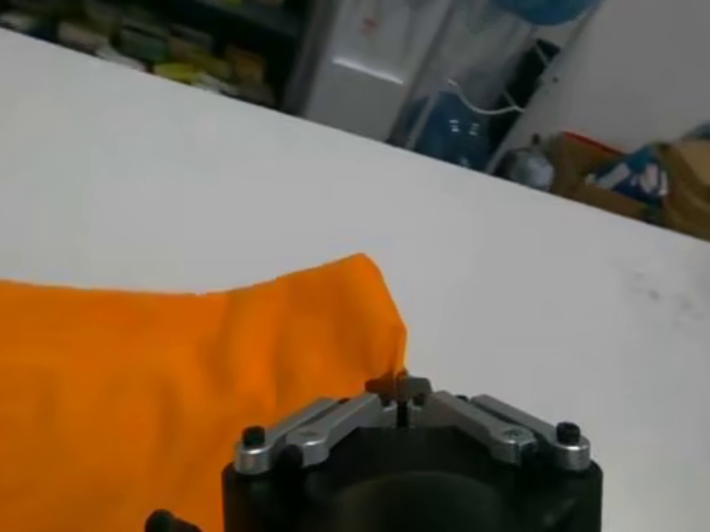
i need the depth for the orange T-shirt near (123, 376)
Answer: 28.3 centimetres
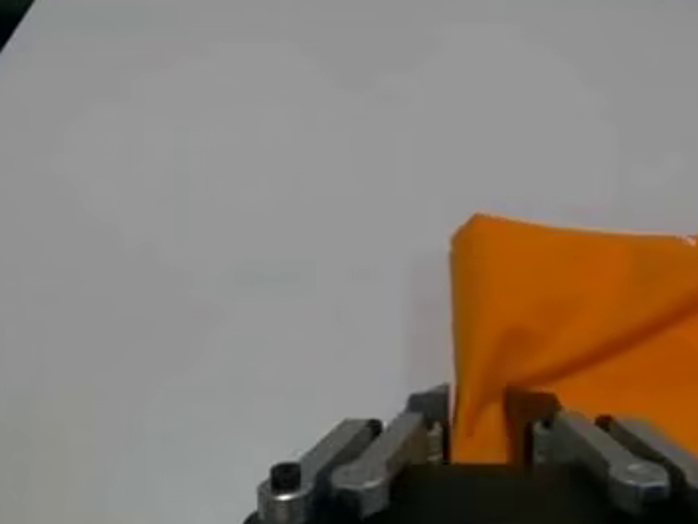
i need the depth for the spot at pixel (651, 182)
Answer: 32.1 centimetres
